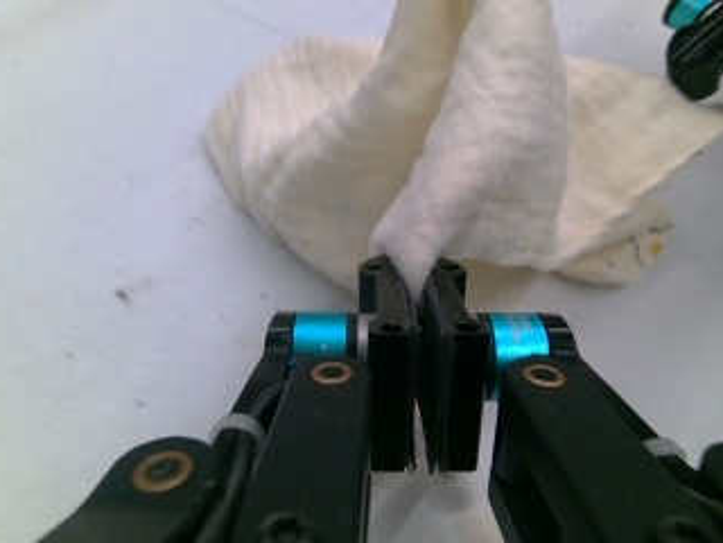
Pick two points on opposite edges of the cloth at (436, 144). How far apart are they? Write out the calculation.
Physical size ≈ 18.9 cm
Edge pixels: (208, 144), (703, 144)
Size in the image = 703 - 208 = 495 px
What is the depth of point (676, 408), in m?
0.169
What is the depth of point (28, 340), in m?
0.171
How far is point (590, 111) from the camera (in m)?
0.173
